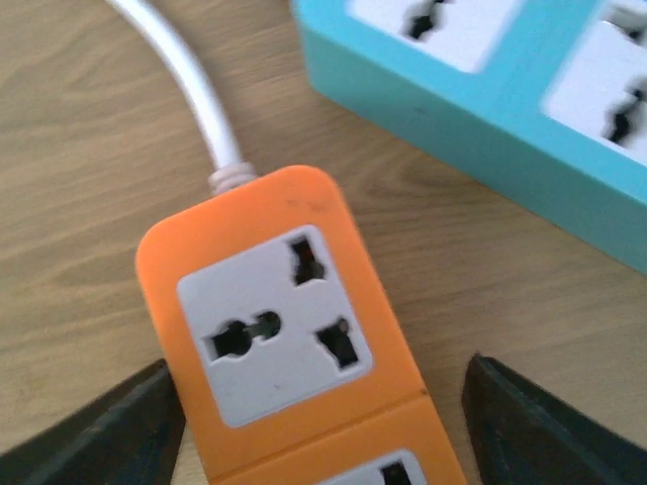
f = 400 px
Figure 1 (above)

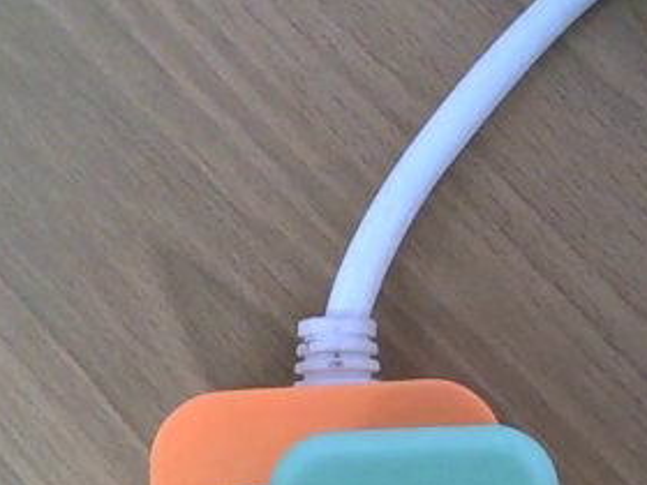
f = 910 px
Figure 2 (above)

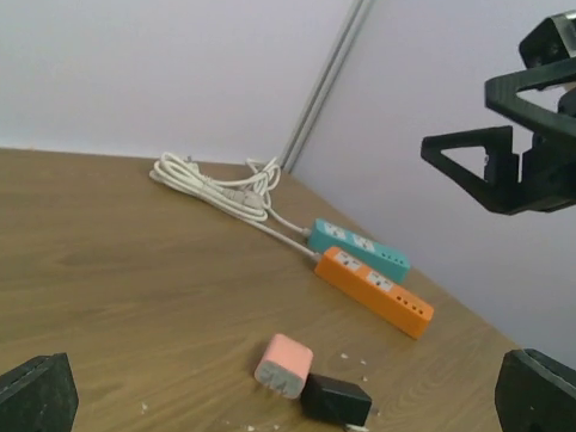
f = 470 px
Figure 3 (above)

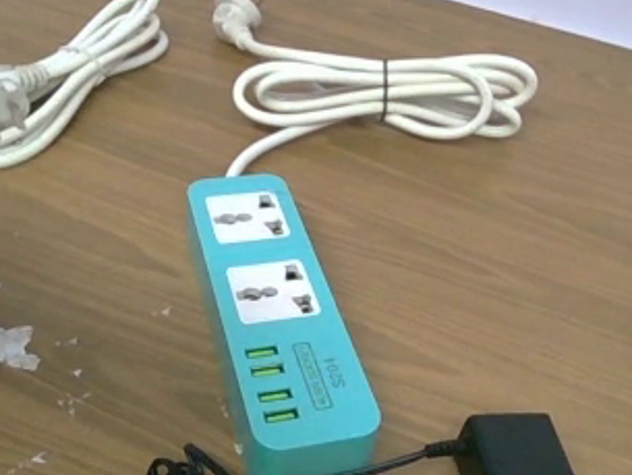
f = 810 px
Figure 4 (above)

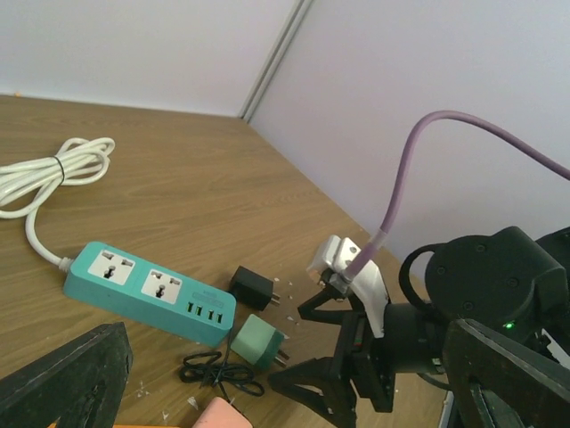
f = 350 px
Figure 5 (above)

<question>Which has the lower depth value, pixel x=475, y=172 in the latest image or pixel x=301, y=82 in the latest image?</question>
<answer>pixel x=475, y=172 in the latest image</answer>
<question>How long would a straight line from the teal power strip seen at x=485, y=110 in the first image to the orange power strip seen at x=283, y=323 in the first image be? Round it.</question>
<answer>6 cm</answer>
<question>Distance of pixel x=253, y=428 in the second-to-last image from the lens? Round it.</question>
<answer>29 cm</answer>
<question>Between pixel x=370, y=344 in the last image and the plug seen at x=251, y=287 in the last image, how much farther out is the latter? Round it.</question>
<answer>14 cm</answer>
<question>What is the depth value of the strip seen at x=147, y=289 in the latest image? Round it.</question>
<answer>33 cm</answer>
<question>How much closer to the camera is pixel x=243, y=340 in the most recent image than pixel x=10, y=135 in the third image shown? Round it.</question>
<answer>23 cm</answer>
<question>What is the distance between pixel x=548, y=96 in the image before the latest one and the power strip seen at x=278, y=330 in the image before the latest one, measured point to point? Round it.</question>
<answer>31 cm</answer>
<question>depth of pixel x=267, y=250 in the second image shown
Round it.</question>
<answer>16 cm</answer>
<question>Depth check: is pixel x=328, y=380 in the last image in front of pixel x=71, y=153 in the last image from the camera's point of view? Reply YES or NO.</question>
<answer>YES</answer>
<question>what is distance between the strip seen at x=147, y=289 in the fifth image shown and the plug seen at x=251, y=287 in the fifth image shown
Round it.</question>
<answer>12 cm</answer>
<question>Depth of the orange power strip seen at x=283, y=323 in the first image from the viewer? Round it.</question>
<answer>8 cm</answer>
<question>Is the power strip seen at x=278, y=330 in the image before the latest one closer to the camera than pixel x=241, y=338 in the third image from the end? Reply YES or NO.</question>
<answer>YES</answer>
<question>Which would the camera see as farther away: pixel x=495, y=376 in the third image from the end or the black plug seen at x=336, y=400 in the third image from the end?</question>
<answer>pixel x=495, y=376 in the third image from the end</answer>
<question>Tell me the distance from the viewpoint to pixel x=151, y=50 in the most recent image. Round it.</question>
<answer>63 cm</answer>
